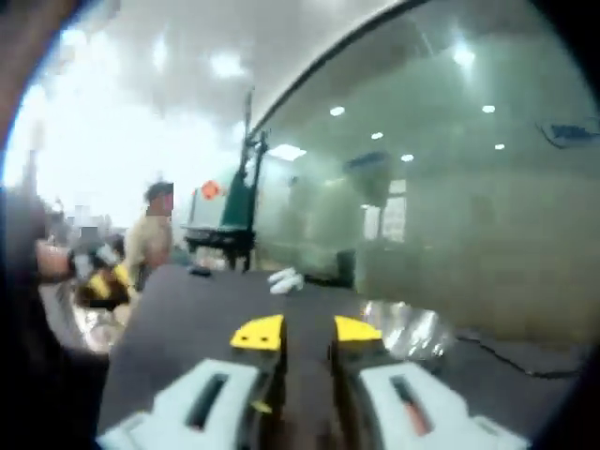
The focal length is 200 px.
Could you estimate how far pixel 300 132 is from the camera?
1.338m

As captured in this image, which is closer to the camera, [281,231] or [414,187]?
[414,187]

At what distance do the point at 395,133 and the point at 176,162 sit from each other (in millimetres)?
4236

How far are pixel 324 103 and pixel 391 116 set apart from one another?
0.607 metres

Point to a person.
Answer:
[150, 238]

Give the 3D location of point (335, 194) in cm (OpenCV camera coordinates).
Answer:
(12.2, -15.9, 93.9)

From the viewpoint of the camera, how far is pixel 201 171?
359.2 centimetres

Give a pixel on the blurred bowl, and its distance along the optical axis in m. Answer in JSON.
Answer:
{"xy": [408, 330], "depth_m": 0.276}

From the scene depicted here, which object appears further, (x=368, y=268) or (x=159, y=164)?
(x=159, y=164)

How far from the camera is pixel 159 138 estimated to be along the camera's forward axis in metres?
2.992

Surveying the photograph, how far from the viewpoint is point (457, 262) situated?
1.409 feet

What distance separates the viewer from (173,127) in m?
3.069

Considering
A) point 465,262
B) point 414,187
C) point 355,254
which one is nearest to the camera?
point 465,262

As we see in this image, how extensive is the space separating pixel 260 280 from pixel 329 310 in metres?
0.320

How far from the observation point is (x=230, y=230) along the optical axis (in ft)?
2.984

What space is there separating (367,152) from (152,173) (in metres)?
4.292

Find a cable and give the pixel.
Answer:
[506, 361]

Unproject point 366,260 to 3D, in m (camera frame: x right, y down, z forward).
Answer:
(0.219, 0.128, 0.742)

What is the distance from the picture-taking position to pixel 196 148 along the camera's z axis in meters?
3.432

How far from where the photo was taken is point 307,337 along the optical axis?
346 millimetres
